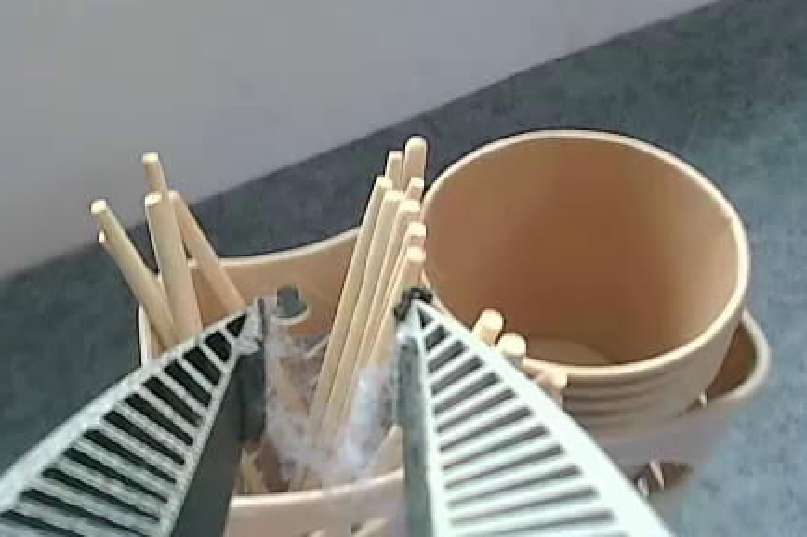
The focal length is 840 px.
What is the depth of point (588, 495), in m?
0.087
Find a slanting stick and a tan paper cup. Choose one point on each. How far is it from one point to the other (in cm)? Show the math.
Slanting stick: pixel (112, 236), depth ≈ 20.4 cm
Tan paper cup: pixel (608, 251), depth ≈ 23.5 cm
Gap in the image plane ≈ 13.2 cm
Depth gap = 23.5 - 20.4 = 3.1 cm
Total distance = √(gap in the image plane² + depth gap²) = √(13.2² + 3.1²) = 13.6 cm
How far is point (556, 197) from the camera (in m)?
0.233
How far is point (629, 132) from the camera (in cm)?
49.3
